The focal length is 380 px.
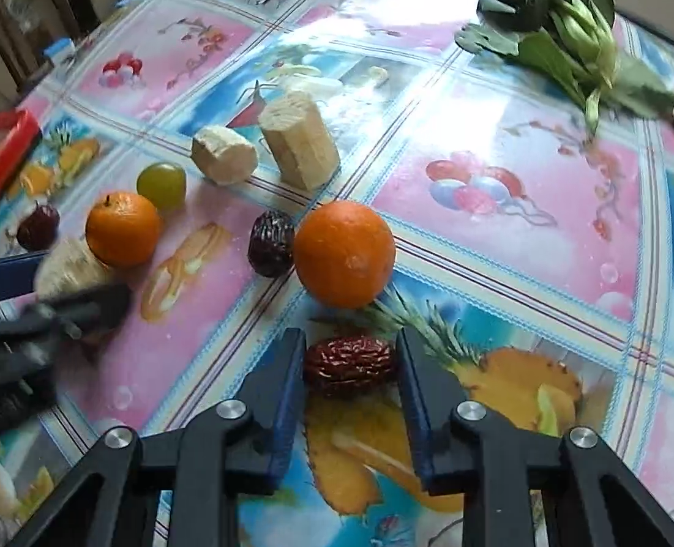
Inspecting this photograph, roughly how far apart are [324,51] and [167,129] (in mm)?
123

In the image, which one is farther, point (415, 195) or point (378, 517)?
point (415, 195)

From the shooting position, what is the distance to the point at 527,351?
123 millimetres

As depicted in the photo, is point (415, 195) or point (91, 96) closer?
point (415, 195)

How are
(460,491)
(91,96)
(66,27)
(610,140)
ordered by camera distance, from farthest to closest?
(66,27), (91,96), (610,140), (460,491)

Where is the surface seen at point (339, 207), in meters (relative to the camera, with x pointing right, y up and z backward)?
(0.001, 0.021, -0.121)

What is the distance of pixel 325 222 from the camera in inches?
4.71

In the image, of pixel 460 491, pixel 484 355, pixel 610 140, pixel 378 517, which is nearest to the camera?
pixel 460 491

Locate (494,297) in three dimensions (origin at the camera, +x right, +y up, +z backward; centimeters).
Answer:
(6.0, -1.0, -13.5)

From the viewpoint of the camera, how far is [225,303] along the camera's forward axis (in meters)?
0.144

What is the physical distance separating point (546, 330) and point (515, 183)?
2.91 inches

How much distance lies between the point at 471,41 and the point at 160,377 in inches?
11.51

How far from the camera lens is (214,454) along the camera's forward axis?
0.066 m

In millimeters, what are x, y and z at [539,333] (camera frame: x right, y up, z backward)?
(75, -24, -126)

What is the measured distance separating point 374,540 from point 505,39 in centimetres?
32.3

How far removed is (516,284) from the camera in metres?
0.137

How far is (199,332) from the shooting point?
0.139m

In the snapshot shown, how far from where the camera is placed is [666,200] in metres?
0.149

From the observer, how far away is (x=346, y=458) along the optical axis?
0.371ft

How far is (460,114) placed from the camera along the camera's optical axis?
0.189 m

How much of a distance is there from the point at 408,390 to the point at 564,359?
70mm

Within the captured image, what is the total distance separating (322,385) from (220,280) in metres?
0.064
